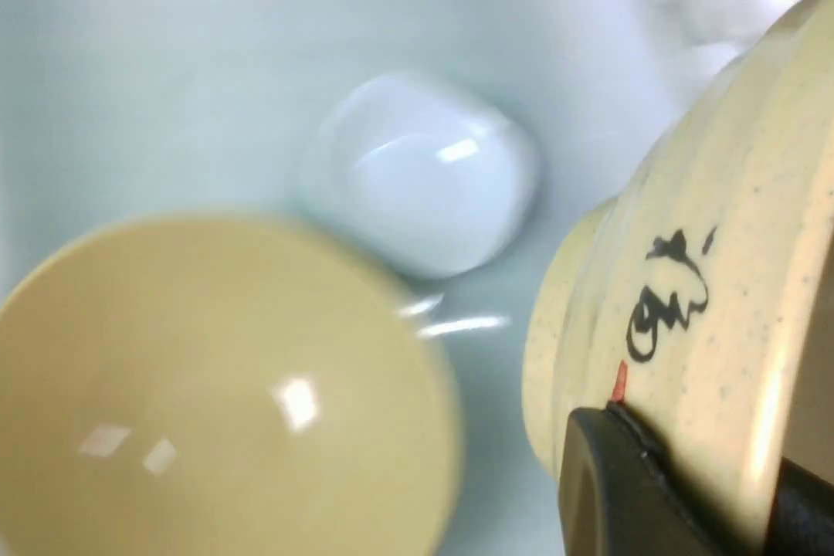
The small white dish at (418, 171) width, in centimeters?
14.5 cm
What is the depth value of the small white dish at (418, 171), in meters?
0.457 m
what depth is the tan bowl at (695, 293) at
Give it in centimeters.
9.9 cm
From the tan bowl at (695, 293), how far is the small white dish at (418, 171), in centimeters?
36.6 cm
